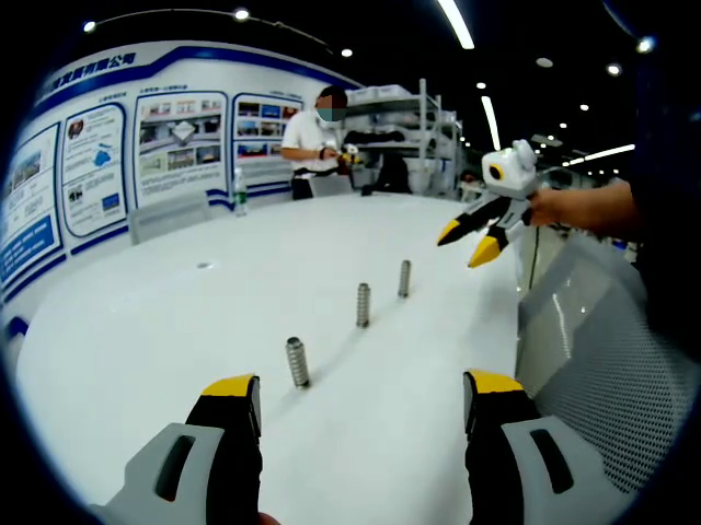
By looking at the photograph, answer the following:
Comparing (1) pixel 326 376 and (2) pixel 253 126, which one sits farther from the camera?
(2) pixel 253 126

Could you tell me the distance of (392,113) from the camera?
2.66 meters

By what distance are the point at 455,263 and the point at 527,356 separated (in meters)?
0.28

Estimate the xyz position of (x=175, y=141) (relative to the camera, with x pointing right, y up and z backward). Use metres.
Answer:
(-1.575, 1.105, -1.327)

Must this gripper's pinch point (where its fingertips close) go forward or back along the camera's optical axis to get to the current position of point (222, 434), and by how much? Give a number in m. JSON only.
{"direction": "back", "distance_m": 0.063}

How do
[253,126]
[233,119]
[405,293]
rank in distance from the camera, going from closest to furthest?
[405,293] → [233,119] → [253,126]

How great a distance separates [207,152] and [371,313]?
7.361ft

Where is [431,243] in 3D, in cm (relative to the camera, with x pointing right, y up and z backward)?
(20.2, 6.8, -60.6)

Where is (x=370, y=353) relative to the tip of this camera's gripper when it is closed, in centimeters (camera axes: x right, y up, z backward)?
(1.2, -3.6, -12.8)

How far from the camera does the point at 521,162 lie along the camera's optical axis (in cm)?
23.2

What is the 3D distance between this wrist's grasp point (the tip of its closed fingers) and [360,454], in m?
0.09

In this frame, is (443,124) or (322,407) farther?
(443,124)

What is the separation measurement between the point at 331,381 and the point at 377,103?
2901 millimetres

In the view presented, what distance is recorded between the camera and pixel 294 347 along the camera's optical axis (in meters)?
0.18

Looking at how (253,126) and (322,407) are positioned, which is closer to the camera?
(322,407)

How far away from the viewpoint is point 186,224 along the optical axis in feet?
2.76

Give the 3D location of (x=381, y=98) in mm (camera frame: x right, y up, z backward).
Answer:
(285, 1929, -2119)

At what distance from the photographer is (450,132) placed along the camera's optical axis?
2871 mm

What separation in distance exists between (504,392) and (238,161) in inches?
99.68

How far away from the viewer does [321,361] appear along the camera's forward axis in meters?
0.23

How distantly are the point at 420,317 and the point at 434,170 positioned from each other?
2743mm

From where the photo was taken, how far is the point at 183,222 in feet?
2.71

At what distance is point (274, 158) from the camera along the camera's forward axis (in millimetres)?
2293

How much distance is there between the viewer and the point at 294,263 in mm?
470

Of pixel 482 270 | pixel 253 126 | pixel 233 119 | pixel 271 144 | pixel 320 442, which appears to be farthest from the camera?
pixel 271 144

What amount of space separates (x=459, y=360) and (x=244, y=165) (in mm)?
2500

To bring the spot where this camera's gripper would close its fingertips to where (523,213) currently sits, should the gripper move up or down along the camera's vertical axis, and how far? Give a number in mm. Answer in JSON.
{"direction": "up", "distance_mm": 133}
